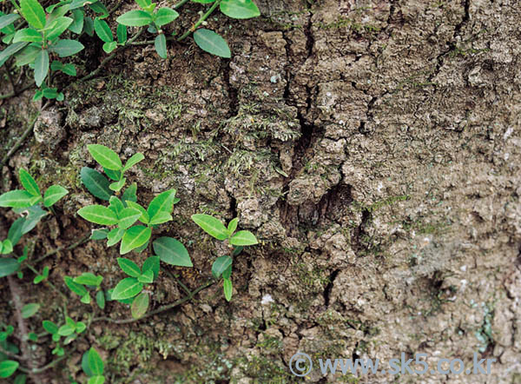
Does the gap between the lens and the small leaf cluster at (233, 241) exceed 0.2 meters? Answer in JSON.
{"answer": true}
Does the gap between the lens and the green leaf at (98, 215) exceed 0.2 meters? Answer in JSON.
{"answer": true}
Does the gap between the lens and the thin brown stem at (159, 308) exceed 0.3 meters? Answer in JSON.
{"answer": true}
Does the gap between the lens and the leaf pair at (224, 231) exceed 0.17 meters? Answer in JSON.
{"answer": true}
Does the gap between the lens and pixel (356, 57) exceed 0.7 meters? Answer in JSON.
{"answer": false}
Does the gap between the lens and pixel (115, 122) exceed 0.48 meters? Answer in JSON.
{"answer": false}
